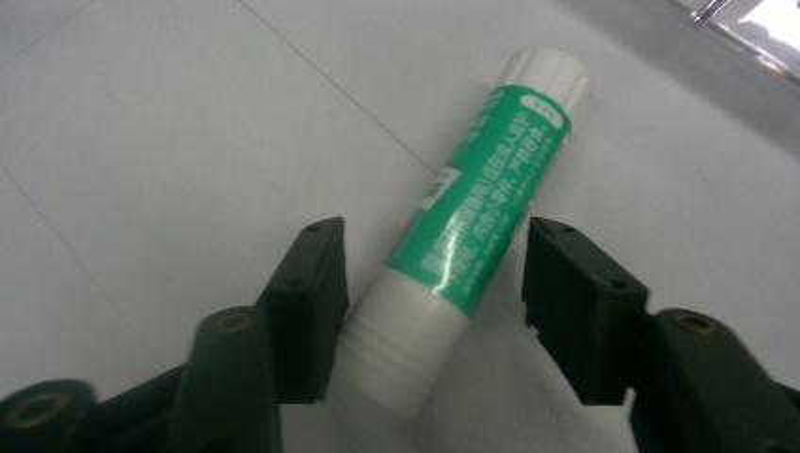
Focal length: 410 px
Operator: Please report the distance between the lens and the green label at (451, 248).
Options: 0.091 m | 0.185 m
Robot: 0.091 m
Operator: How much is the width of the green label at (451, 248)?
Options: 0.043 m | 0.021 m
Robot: 0.021 m
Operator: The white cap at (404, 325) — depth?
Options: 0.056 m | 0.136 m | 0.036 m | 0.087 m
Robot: 0.087 m
